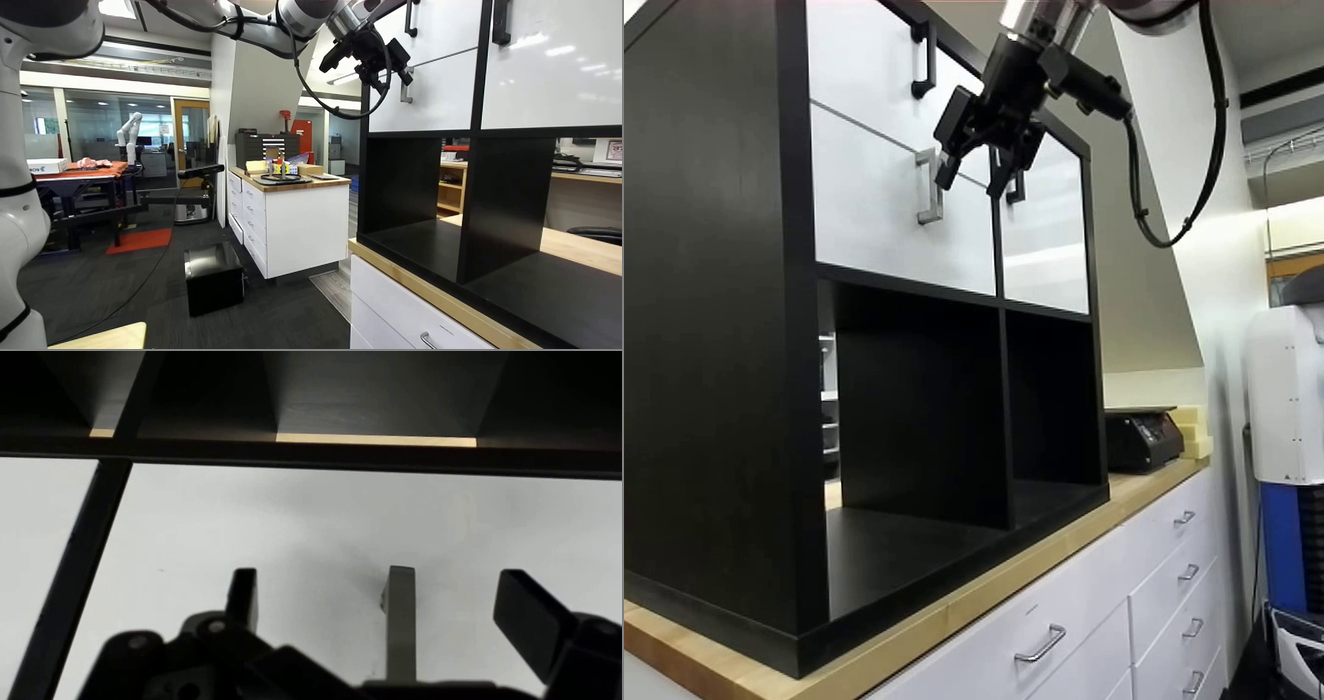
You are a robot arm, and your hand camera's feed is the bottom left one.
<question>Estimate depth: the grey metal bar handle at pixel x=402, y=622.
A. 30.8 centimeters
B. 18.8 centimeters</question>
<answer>B.</answer>
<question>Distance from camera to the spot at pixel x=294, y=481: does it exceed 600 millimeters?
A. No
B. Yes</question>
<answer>A.</answer>
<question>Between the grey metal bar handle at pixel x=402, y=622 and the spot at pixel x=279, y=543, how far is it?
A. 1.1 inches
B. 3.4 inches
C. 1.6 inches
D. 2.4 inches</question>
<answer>B.</answer>
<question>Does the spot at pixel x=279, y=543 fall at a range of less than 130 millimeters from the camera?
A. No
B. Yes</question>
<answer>A.</answer>
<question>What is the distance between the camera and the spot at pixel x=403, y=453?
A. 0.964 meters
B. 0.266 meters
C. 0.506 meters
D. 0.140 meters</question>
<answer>B.</answer>
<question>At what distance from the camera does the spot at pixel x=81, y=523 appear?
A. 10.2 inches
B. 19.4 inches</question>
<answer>A.</answer>
